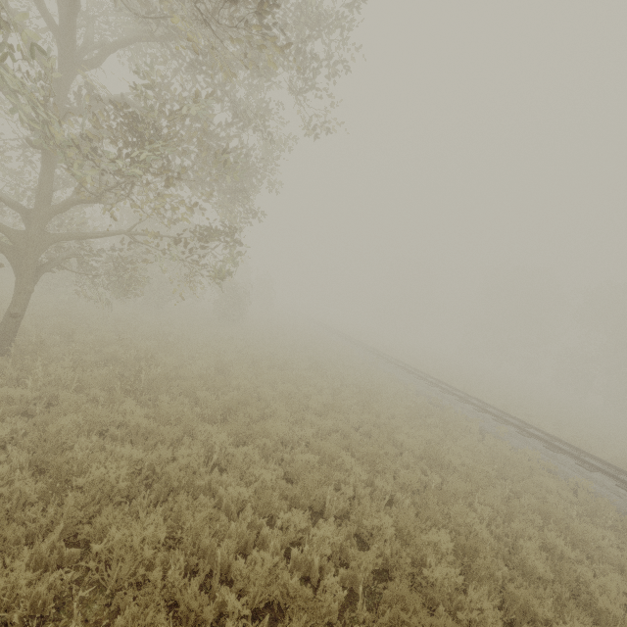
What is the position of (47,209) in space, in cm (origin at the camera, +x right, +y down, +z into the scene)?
(-698, -274, 823)

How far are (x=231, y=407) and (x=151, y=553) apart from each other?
5501 millimetres

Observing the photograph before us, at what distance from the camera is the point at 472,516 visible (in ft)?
21.7

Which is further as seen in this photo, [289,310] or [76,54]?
[289,310]

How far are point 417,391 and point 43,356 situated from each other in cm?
1674

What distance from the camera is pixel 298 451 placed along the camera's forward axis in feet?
24.3

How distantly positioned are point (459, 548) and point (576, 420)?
25.8m

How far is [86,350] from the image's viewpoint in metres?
9.62

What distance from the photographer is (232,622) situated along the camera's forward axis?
3.66m

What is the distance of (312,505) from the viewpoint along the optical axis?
6293 mm

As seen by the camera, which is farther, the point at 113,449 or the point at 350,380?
the point at 350,380

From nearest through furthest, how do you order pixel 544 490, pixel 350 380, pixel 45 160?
pixel 45 160, pixel 544 490, pixel 350 380

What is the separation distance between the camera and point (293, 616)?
12.4 feet

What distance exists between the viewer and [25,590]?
3242 mm

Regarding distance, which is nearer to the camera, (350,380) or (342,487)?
(342,487)

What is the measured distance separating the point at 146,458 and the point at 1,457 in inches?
77.1

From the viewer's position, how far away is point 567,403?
32.6 metres

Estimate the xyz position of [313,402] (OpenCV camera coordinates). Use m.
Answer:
(-0.02, 3.02, 10.67)

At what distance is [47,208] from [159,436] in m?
6.81

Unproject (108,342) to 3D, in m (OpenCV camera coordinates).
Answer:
(-7.27, 1.02, 11.10)

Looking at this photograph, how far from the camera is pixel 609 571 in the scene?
6.33 m

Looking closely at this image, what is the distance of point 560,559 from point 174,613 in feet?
25.3

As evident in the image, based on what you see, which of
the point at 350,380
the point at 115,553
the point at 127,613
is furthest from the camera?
the point at 350,380
